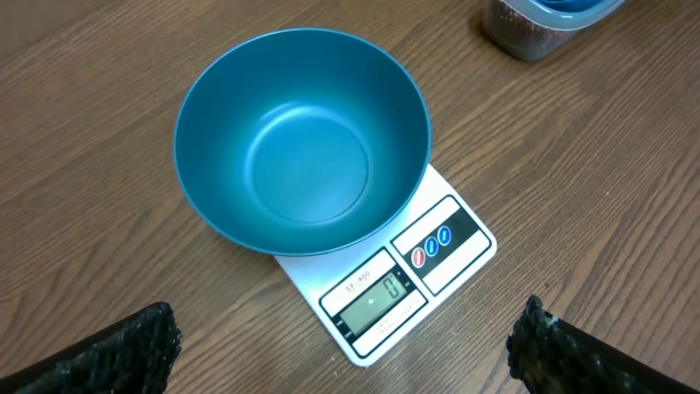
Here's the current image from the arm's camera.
In the gripper's forward direction, the gap from the tips to the white scale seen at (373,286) measures 0.147 m.
The left/right gap between the gripper fingers and the teal bowl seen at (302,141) measures 0.041 m to the left.
To line up with the white scale, the gripper must shift right.
The approach depth from the fingertips to the teal bowl is about 0.219 m.
